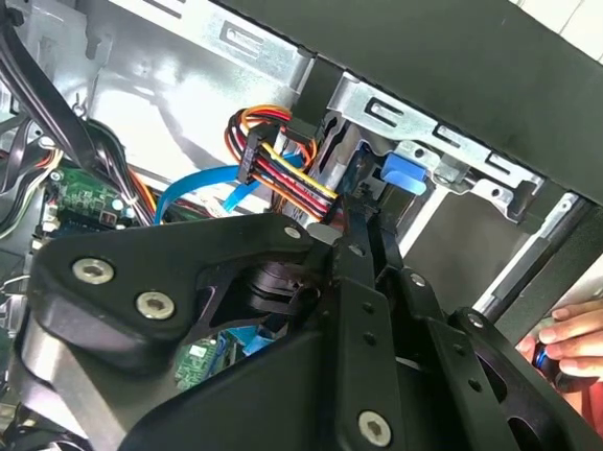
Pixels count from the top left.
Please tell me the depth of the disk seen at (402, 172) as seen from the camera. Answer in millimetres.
about 150 millimetres
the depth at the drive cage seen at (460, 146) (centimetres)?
about 13.9 centimetres
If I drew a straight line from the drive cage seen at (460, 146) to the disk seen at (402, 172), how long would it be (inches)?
about 0.9 inches
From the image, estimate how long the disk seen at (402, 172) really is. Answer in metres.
about 0.017 metres
